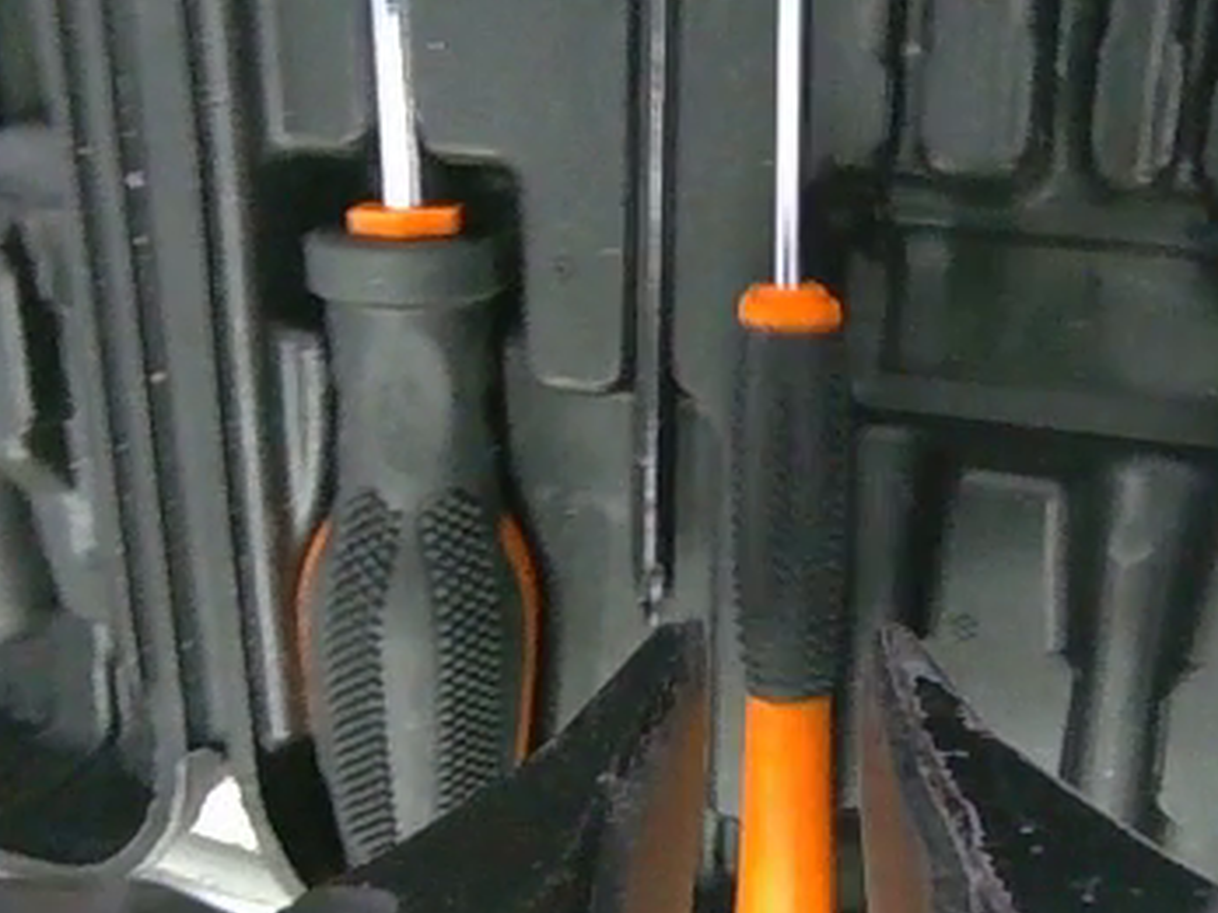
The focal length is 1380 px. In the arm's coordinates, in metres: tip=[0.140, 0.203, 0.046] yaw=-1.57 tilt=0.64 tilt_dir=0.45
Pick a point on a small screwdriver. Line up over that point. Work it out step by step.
Small screwdriver: pixel (785, 456)
Where the gripper would land: (783, 653)
Offset right in the picture ≈ 0.000 m
Offset up in the picture ≈ 0.022 m
Picture right, in the arm's axes = (cos(yaw), sin(yaw)) = (cos(-1.57), sin(-1.57)) = (0.001, -1.000)
Picture up, in the arm's axes = (-sin(yaw), cos(yaw)) = (1.000, 0.001)
Move = offset right × picture right + offset up × picture up = 0.000 × (0.001, -1.000) + 0.022 × (1.000, 0.001) = (0.022, 0.000) m
Target = tip + move = (0.140, 0.203) + (0.022, 0.000) = (0.162, 0.203) m
Length of the move = √(0.022² + 0.000²) = 0.022 m
Lined up to begin with (within 0.02 m)? 0.022 ≥ 0.02, so no
